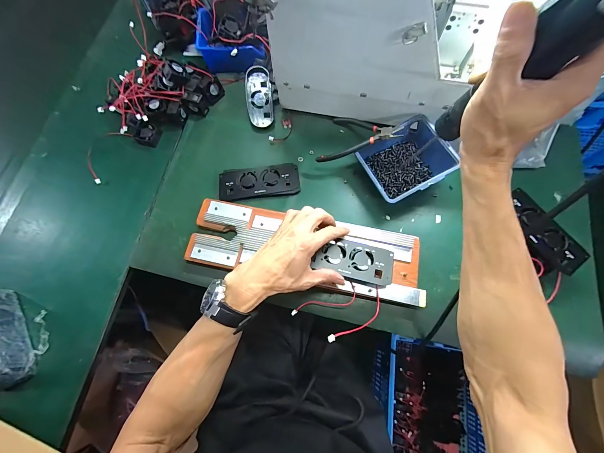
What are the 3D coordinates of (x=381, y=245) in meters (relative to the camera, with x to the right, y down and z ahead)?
(0.131, 0.032, 0.446)

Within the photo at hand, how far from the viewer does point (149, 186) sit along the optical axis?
0.51 metres

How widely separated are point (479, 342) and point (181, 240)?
449mm

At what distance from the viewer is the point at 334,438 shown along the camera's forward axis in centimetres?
41.5

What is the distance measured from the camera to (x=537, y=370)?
0.25m

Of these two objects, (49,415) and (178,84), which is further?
(178,84)

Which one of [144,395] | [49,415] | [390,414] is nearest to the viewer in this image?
[144,395]

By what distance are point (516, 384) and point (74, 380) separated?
22.88 inches

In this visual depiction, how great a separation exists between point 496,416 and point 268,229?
0.36 meters

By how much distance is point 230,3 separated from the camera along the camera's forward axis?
1.665ft

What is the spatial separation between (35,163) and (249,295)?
1.772 feet

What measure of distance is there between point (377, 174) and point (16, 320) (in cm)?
63.8

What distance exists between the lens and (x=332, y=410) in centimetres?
46.1

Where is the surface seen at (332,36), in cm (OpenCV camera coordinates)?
(4.3, -27.0, 38.2)

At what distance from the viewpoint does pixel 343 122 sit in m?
0.54

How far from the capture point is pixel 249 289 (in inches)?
13.13

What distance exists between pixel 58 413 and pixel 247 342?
0.28 metres

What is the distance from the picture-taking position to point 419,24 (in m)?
0.34

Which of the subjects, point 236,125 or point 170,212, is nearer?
point 170,212

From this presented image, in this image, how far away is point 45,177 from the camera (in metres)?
0.52

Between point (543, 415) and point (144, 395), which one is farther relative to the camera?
point (144, 395)

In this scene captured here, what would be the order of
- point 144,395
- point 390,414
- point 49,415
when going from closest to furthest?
point 144,395 < point 49,415 < point 390,414

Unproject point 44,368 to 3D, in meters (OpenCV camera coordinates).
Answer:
(-0.404, 0.223, 0.422)
